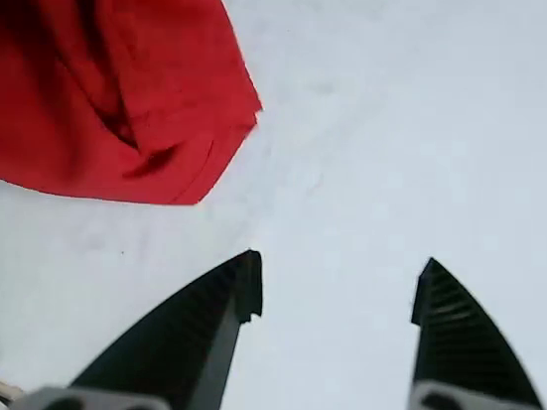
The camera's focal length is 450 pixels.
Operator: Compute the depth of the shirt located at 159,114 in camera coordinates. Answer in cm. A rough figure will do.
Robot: 24 cm
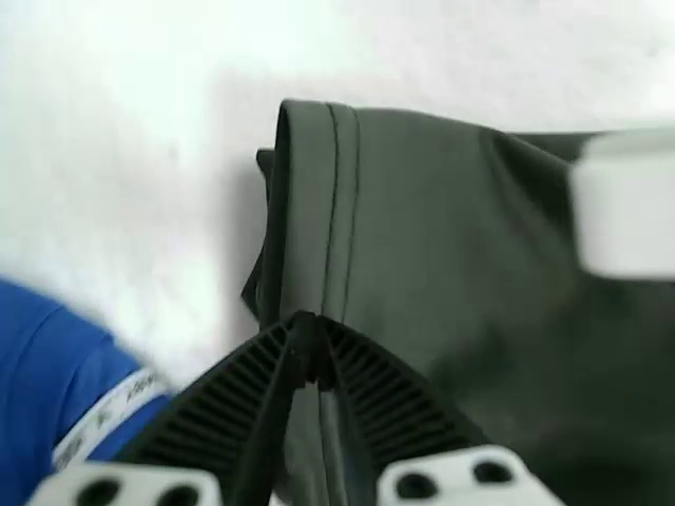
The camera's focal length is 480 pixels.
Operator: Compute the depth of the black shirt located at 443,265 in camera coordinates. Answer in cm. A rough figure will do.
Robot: 16 cm
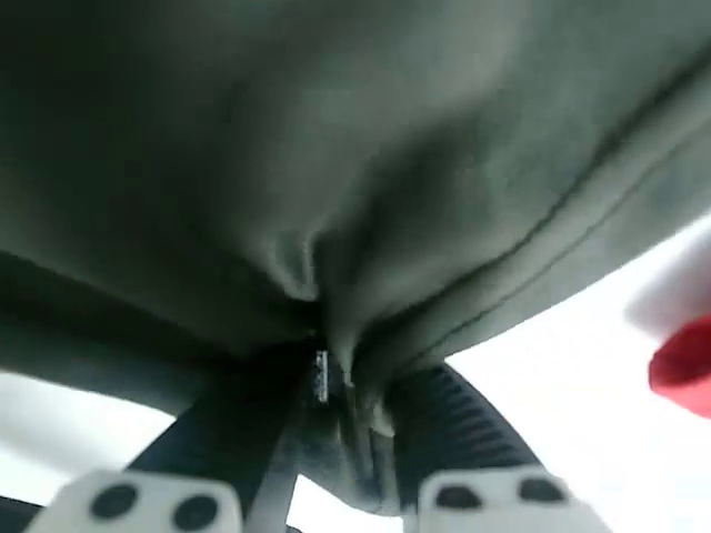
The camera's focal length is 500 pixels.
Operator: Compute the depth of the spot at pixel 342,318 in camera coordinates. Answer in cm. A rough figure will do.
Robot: 13 cm
